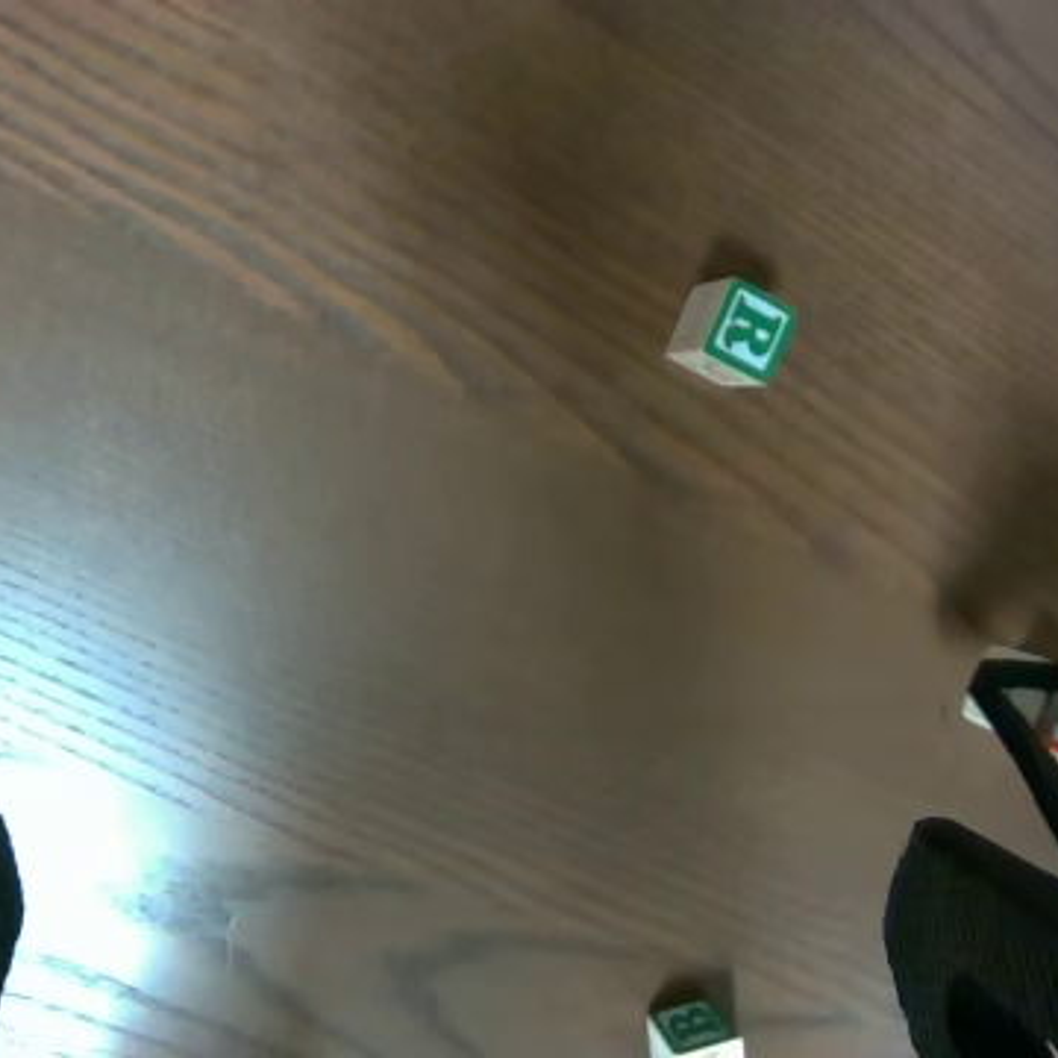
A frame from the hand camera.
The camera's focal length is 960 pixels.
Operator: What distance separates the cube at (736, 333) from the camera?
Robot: Approx. 34.0 centimeters.
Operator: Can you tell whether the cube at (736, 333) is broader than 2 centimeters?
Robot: Yes.
